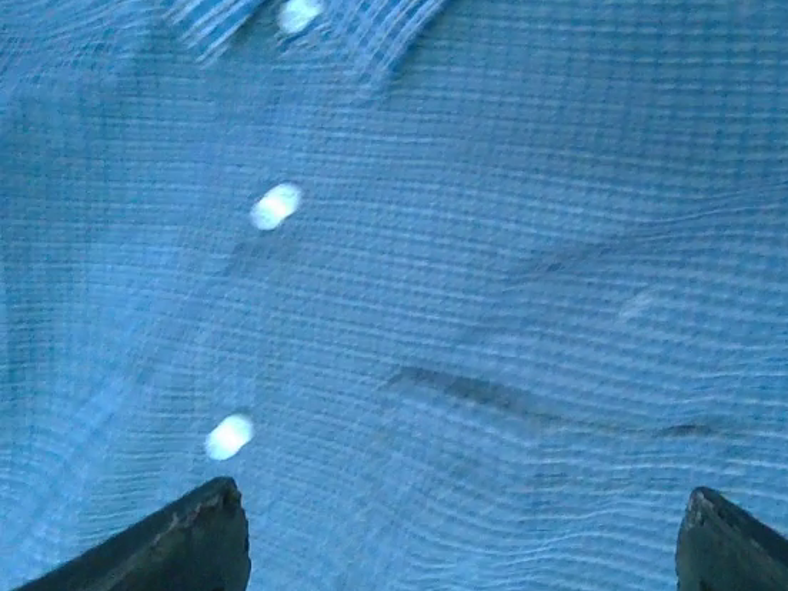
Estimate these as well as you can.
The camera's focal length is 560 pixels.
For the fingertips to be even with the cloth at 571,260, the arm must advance 8.7 centimetres.
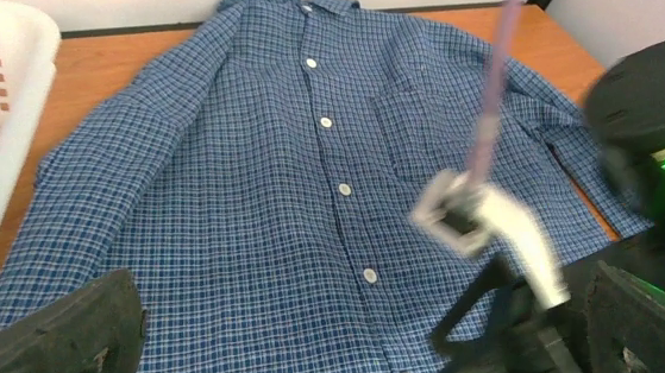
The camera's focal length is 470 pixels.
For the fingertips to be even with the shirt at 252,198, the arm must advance 27.5 centimetres.
